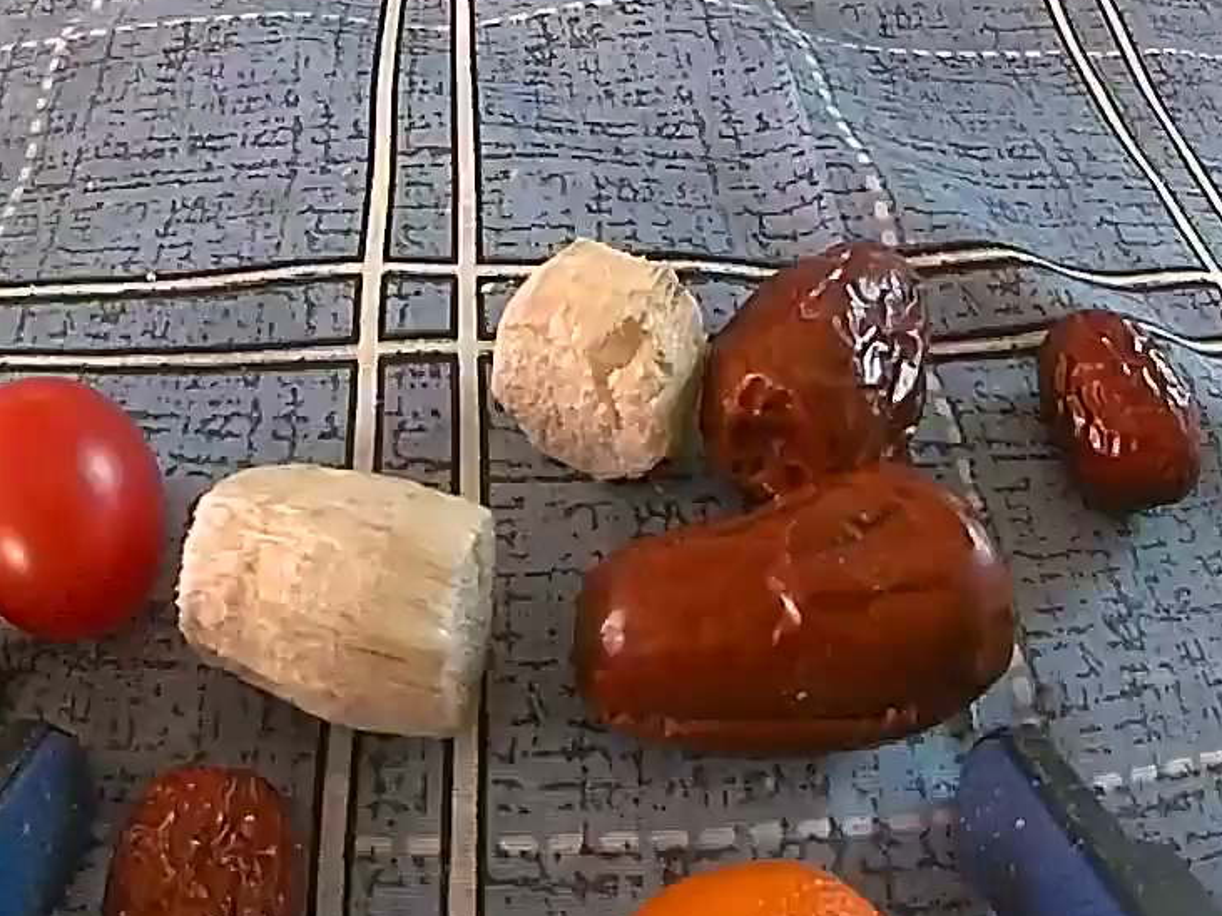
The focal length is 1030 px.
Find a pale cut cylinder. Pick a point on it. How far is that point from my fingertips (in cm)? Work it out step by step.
Where the fingertips would meet: pixel (525, 700), depth ≈ 13.1 cm
Pale cut cylinder: pixel (336, 599), depth ≈ 10.0 cm
Ahead = object depth - fingertip depth = 10.0 - 13.1 = -3.1 cm
Right of the fingertips ≈ -1.9 cm
Down from the fingertips ≈ -1.8 cm
Total distance = sqrt(ahead^2 + right^2 + down^2) = sqrt((-3.1)^2 + (-1.9)^2 + (-1.8)^2) = 4.1 cm
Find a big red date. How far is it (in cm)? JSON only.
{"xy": [796, 612], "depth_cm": 9.6}
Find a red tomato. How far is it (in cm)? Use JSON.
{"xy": [52, 507], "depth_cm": 10.5}
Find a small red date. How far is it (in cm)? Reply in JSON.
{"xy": [199, 900], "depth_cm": 8.8}
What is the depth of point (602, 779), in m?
0.110
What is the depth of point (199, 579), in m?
0.103
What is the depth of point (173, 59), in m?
0.190
